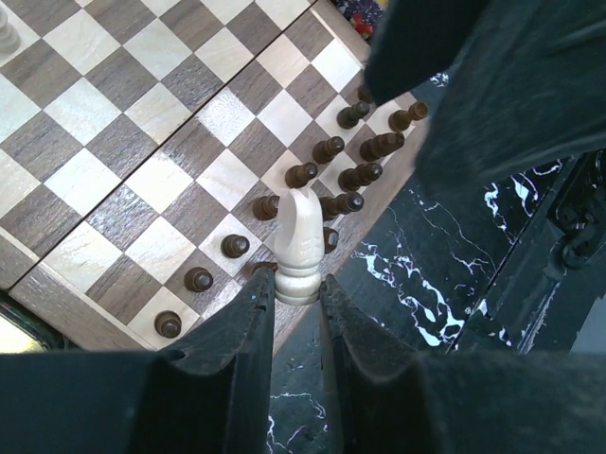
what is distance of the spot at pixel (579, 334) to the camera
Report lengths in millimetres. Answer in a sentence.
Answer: The spot at pixel (579, 334) appears at a camera distance of 415 millimetres.
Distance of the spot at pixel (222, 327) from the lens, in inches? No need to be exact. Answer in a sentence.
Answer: Measured from the camera, the spot at pixel (222, 327) is 4 inches away.
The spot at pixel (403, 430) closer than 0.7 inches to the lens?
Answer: nope
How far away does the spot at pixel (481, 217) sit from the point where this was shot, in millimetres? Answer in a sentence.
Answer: The range from the camera to the spot at pixel (481, 217) is 380 millimetres.
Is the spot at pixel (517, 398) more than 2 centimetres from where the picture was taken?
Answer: yep
